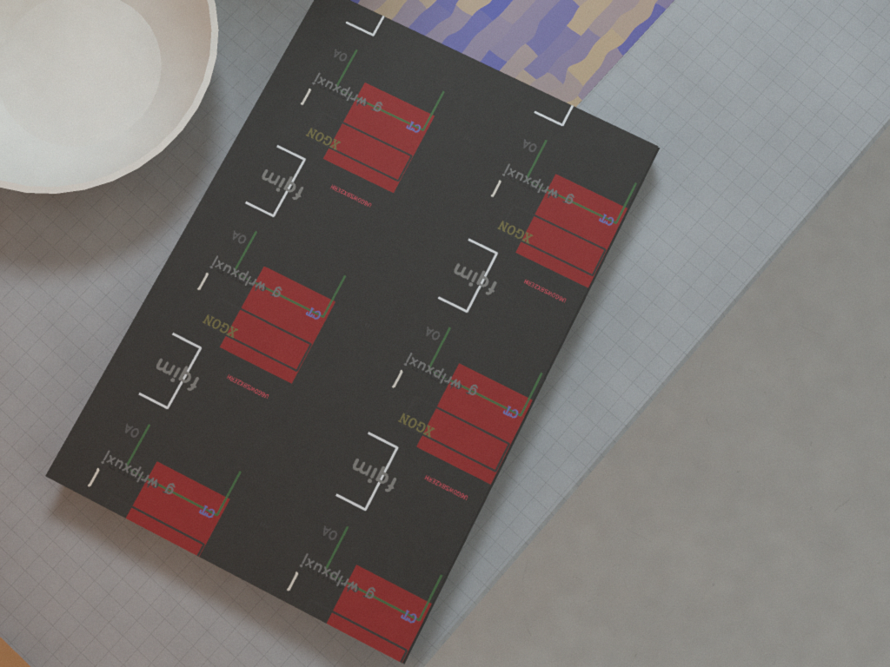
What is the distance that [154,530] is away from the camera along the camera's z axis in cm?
49.2

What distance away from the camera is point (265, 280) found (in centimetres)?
51.1

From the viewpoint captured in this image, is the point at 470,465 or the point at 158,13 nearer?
the point at 470,465

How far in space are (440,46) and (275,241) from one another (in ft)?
0.379

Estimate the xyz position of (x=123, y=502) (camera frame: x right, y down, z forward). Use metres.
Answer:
(-0.135, 0.071, 0.494)

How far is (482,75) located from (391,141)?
0.167 feet

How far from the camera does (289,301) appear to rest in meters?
0.510

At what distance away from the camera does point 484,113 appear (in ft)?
1.723

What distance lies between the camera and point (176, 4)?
0.537m

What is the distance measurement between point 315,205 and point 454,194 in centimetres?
6.1

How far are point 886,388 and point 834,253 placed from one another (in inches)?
7.02

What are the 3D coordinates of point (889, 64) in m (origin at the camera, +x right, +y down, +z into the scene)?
(0.207, -0.125, 0.549)

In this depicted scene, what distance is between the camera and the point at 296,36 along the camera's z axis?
0.532 metres

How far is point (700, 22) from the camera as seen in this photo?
1.813 ft

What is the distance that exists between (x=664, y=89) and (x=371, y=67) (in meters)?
0.136

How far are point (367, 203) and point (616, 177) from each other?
111 mm

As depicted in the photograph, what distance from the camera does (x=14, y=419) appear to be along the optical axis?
51.8 centimetres

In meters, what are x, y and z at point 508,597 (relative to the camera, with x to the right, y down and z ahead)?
(0.075, 0.311, 1.390)

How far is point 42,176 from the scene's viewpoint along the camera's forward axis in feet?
1.694

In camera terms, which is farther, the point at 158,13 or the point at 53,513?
the point at 158,13
